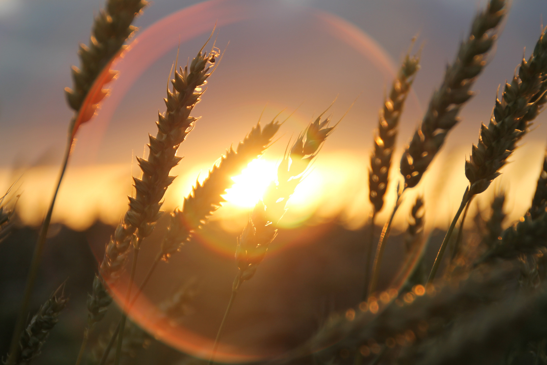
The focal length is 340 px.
How far back from the lens is the thin grass stalk located at (382,245)? Answer: ~14.3 centimetres.
please estimate depth for the blurred wheat ear located at (386,145) Answer: ~16.1 centimetres.
The surface at (476,66): less than 5 centimetres from camera? True or false? Answer: False.
Let me know the depth of the surface at (114,300). Answer: ~11.8 centimetres.
What's the as-the-crow-flies distance from the blurred wheat ear located at (386,145) to the thin grass stalk located at (382,245)? Answer: ~4.8 centimetres.
What depth would a depth sensor at the camera report for the surface at (538,86)? Answer: ~11.7 centimetres.
What distance is the surface at (156,164) from the camera at? Answer: ~10.7 centimetres.
